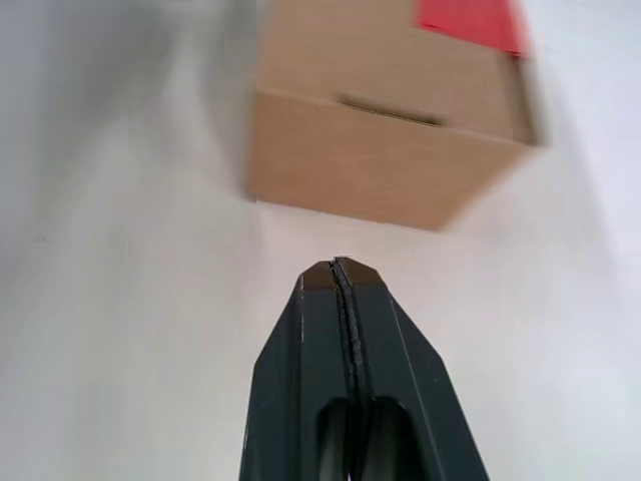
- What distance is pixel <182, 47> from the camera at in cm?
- approx. 19.8 centimetres
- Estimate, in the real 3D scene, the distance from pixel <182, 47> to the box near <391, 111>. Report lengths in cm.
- approx. 12.8 centimetres
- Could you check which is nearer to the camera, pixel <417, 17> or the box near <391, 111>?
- the box near <391, 111>
